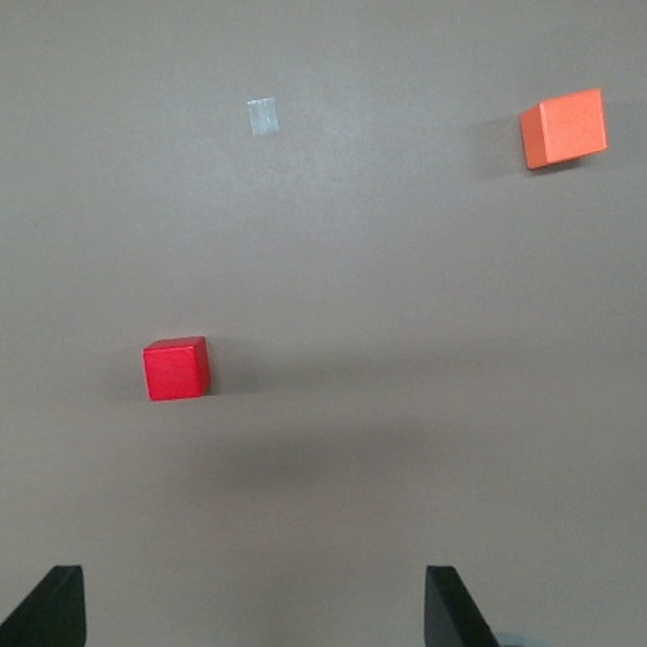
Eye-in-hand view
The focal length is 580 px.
(1) What planar nudge makes the fingers point straight at the red block seen at column 177, row 362 in centimeters?
Solution: left 9.2 and up 3.0
